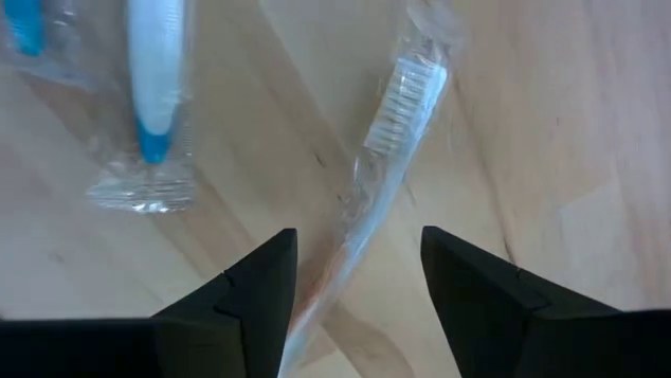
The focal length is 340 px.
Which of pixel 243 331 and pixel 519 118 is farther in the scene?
pixel 519 118

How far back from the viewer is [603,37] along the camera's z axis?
0.389ft

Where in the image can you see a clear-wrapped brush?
(393, 142)

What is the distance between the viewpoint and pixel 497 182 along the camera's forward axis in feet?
0.448

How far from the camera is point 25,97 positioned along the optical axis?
10.2 centimetres

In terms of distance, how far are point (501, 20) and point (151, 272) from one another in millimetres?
155

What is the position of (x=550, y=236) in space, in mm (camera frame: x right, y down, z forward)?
(94, 21, 151)

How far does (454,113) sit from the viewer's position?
12.3cm

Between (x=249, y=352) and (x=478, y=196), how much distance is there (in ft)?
0.357

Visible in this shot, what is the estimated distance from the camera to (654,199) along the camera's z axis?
15.0cm

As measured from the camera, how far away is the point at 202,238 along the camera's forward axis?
0.130 metres

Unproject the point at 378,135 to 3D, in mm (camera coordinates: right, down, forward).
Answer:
(15, -19, 122)

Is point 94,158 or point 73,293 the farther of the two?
point 73,293

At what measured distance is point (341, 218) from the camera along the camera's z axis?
13.3cm

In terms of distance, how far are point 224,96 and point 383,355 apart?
5.37 inches

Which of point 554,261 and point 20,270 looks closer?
point 20,270

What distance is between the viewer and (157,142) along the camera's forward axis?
0.111 meters

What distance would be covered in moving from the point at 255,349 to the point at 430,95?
9.5cm
